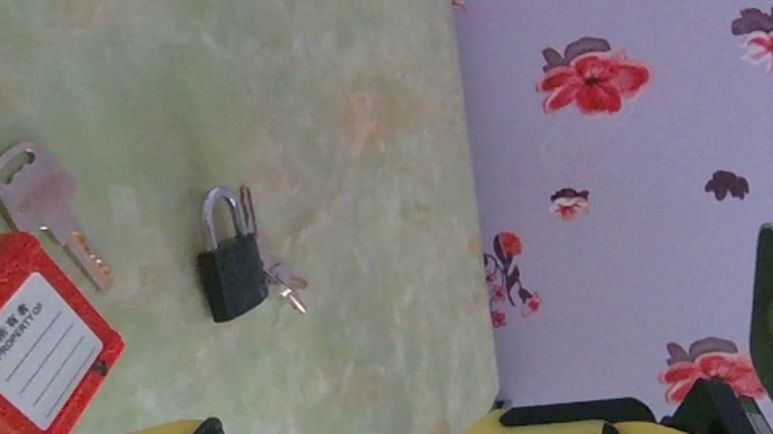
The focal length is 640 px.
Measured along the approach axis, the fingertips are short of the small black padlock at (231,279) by 0.133 m.
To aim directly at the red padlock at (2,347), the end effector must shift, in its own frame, down.
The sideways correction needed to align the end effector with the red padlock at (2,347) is 0.096 m to the left.
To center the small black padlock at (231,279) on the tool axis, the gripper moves 0.071 m to the left and 0.070 m down.
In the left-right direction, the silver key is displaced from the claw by 0.108 m to the left.
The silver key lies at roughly 0.182 m from the camera.
